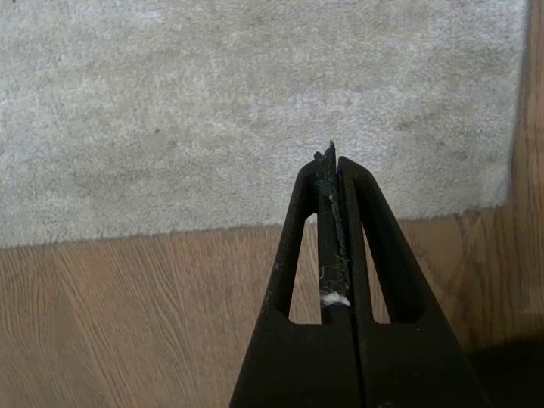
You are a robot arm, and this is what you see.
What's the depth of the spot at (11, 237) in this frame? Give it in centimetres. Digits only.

53.5

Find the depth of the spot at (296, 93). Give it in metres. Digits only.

0.449

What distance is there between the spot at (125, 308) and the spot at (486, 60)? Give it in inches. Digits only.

18.0

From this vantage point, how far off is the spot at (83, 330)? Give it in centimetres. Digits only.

59.2

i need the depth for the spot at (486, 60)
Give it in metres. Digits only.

0.421

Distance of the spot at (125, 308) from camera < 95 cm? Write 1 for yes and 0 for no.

1

